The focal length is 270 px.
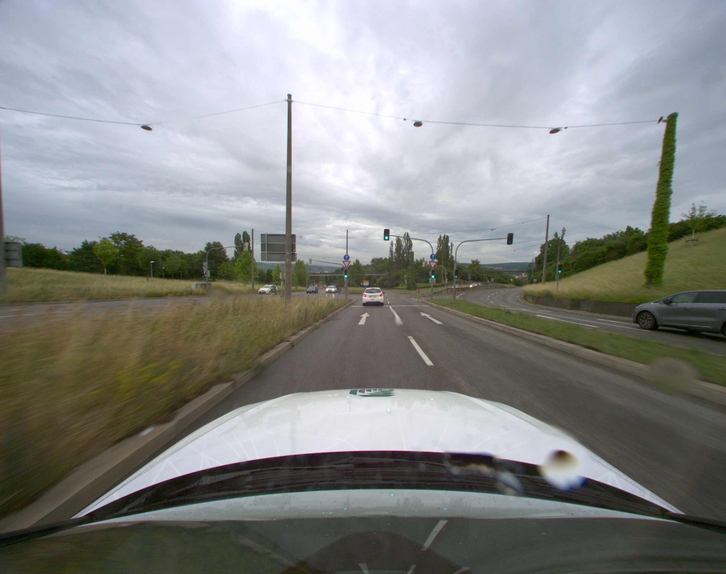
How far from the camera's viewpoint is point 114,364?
139 inches

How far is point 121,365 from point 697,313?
604 inches

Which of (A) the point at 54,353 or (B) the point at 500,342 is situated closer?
(A) the point at 54,353

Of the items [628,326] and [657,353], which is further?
[628,326]

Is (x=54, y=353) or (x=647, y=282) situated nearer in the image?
(x=54, y=353)

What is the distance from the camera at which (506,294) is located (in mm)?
46097

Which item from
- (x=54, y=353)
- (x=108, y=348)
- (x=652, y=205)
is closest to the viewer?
(x=54, y=353)

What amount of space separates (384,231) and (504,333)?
17786 millimetres

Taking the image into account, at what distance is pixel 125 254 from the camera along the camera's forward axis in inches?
2694

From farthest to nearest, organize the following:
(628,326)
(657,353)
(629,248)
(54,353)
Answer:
(629,248)
(628,326)
(657,353)
(54,353)

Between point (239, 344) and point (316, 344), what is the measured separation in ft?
8.64

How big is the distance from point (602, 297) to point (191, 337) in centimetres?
2286

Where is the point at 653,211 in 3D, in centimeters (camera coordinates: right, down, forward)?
(1729, -442, 1648)

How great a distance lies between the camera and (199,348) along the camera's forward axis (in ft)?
14.9

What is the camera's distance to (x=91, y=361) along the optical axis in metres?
3.25

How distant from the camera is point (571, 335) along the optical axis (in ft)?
23.7

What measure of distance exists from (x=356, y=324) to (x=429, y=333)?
3.38 meters

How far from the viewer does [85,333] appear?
4346mm

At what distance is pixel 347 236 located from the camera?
52.7 metres

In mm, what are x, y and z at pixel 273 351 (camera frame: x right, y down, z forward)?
(-2066, 1421, 5916)

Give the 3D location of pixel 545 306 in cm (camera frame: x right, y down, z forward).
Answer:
(1582, 184, 2427)

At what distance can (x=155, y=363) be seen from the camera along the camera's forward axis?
140 inches

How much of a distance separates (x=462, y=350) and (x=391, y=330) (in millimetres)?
3295
